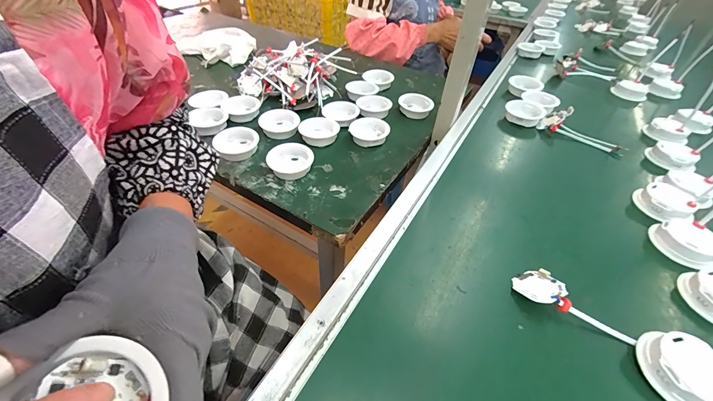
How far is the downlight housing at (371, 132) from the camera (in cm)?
57.4
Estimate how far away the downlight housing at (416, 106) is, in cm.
66.1
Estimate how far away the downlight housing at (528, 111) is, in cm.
63.7
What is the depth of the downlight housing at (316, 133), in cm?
59.3
